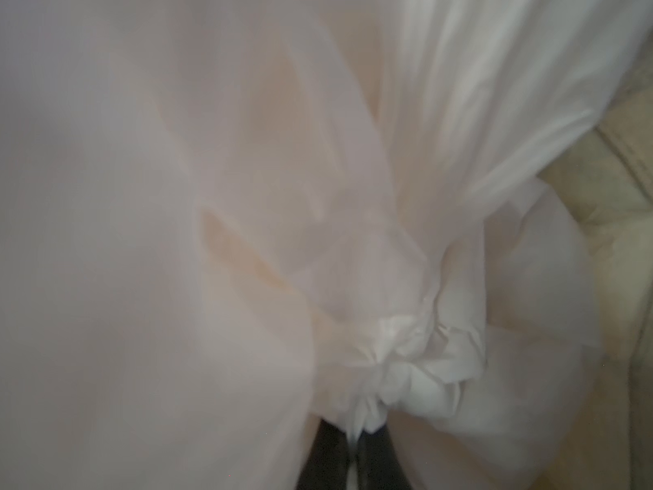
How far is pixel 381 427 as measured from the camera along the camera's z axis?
0.074 metres

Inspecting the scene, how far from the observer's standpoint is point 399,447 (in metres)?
0.070

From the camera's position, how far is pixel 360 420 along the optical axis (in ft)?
0.237

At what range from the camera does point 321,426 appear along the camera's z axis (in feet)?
0.223

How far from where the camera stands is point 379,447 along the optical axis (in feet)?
0.214

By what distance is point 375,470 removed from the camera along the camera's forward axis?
0.060 metres
